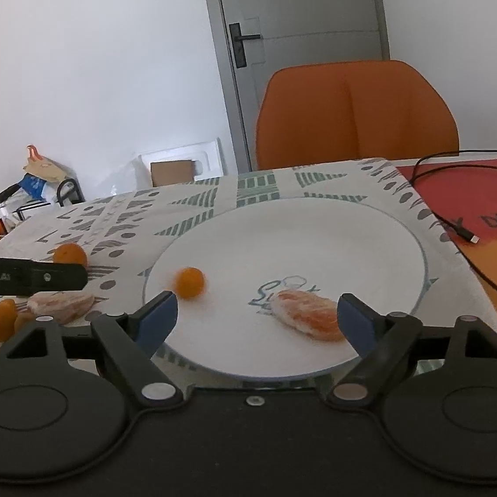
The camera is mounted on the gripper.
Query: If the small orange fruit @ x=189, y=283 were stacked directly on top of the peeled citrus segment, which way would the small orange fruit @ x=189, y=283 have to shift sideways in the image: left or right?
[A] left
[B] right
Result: B
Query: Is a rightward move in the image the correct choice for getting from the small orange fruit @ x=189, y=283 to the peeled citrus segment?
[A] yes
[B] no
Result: A
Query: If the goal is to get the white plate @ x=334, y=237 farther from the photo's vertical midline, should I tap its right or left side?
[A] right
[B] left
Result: B
